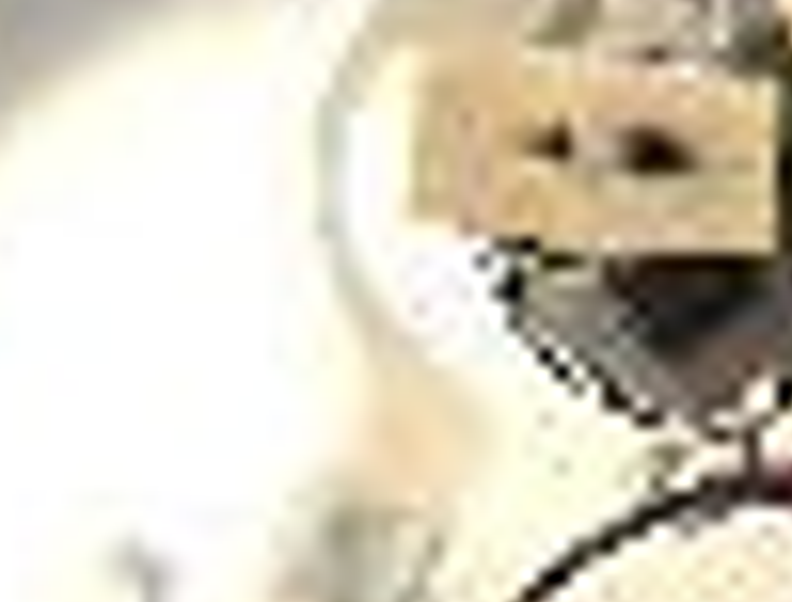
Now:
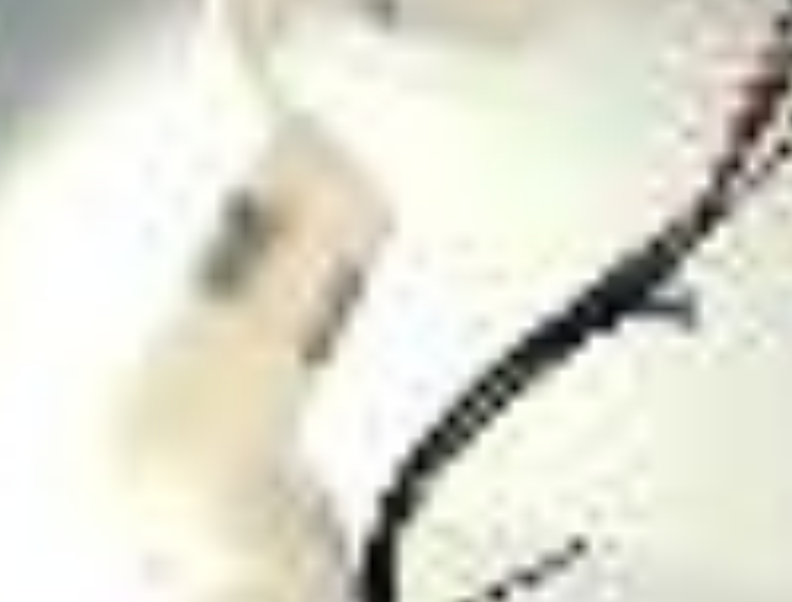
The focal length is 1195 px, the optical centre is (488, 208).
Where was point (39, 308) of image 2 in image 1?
[50, 241]
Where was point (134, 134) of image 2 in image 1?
[185, 96]
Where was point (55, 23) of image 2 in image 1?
out of view
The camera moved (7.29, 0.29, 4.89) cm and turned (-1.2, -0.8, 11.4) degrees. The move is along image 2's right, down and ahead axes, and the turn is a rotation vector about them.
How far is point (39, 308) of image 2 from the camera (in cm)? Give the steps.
Same point in image 1: (50, 241)
Lens distortion: too large to triangulate
Depth by eye ≈ 224.5 cm
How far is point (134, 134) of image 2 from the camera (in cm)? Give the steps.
Same point in image 1: (185, 96)
Lens distortion: too large to triangulate
Depth by eye ≈ 246.7 cm
